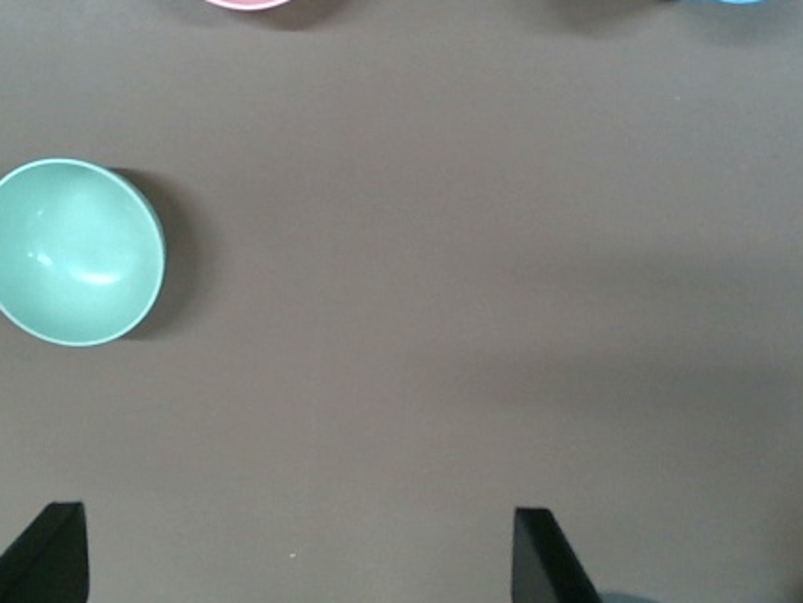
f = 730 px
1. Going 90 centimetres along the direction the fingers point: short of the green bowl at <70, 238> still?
no
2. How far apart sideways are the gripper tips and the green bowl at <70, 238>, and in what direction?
left: 8.0 inches
